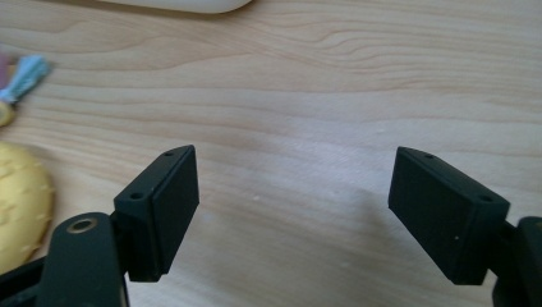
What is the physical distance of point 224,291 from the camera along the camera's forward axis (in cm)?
10.6

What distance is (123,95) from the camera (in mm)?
144

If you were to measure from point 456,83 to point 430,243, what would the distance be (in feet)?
0.30

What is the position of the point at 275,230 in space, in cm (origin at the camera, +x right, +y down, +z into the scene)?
(0.2, 3.1, 11.3)

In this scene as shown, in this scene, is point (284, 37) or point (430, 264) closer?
point (430, 264)

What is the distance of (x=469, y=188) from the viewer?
6.7cm

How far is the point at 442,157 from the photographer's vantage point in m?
0.12

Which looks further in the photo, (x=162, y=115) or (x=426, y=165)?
(x=162, y=115)

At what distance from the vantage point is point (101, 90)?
14.6 centimetres

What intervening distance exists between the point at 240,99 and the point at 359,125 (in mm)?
58

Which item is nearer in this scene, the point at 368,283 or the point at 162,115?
the point at 368,283

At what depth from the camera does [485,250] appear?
0.212ft

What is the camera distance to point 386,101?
0.13m

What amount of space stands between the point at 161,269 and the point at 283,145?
2.91 inches

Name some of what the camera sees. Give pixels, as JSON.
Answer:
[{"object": "yellow ring toy", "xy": [22, 205]}]

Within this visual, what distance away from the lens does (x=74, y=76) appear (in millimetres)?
151

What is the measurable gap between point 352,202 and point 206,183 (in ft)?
0.21

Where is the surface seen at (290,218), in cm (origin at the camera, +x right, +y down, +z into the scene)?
(0.8, 2.7, 11.4)
